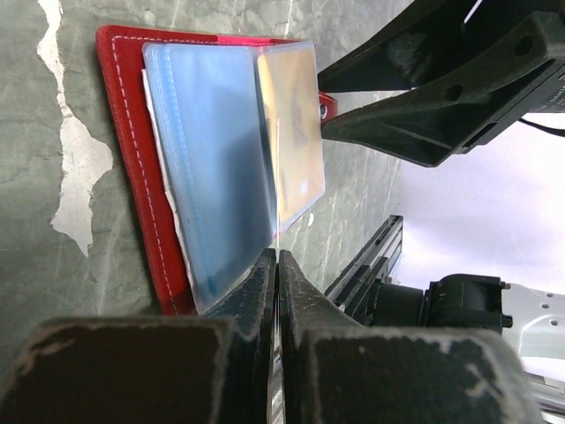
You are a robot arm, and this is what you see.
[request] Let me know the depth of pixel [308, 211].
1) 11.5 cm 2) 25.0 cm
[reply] 2) 25.0 cm
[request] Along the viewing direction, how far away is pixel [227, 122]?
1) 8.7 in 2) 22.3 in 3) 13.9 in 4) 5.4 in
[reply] 4) 5.4 in
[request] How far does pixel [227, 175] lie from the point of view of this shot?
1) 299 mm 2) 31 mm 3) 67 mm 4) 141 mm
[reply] 4) 141 mm
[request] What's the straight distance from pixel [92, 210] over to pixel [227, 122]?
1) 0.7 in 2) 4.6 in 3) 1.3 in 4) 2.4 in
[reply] 4) 2.4 in
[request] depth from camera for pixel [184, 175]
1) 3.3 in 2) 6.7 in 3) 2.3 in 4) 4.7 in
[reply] 4) 4.7 in
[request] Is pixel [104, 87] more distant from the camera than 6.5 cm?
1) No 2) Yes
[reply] 2) Yes
